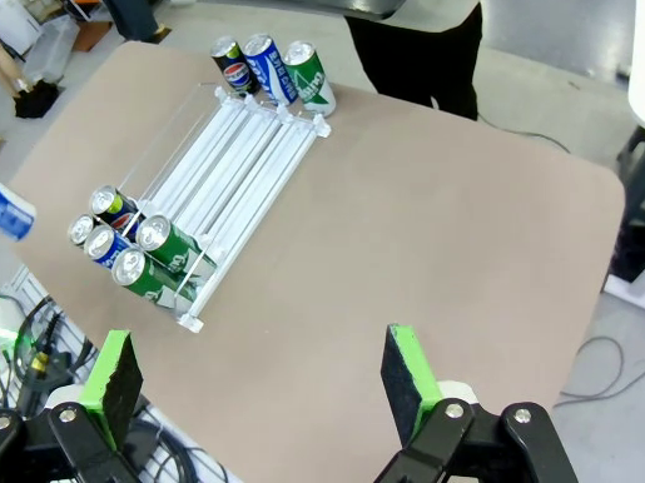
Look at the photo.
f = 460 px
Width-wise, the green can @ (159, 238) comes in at 49 millimetres.
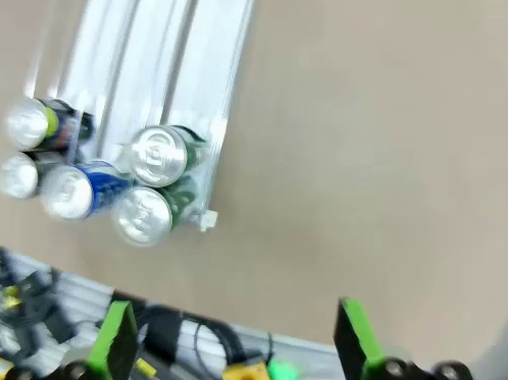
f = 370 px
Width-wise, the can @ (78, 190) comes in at 46 millimetres.
